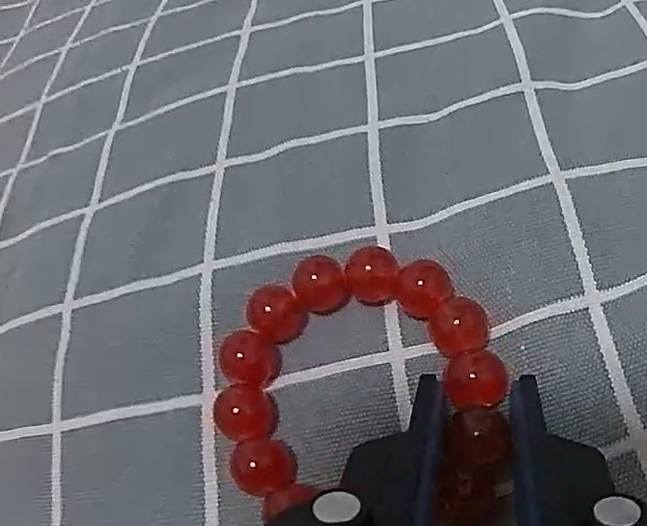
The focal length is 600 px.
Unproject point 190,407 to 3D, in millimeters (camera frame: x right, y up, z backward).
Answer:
(-34, -35, -144)

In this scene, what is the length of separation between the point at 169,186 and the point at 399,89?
0.260ft

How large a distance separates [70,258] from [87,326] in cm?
2.8

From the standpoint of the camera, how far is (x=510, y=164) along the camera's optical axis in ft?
0.508

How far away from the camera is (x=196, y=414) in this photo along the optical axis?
142 mm

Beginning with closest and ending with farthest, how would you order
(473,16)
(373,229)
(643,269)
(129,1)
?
(643,269) < (373,229) < (473,16) < (129,1)

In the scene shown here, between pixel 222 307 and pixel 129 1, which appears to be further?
pixel 129 1

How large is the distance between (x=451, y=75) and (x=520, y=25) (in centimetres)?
3.5

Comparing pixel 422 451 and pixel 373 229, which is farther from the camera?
pixel 373 229

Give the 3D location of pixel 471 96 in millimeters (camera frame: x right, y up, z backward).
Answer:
(44, 51, -173)

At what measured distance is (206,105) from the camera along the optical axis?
20.3 centimetres

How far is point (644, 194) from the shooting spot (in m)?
0.137

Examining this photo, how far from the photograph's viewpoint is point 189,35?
233 mm

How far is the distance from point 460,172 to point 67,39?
217 millimetres

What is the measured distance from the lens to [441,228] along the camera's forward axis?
15.1 centimetres

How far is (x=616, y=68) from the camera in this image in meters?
0.164

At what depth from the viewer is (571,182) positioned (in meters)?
0.146
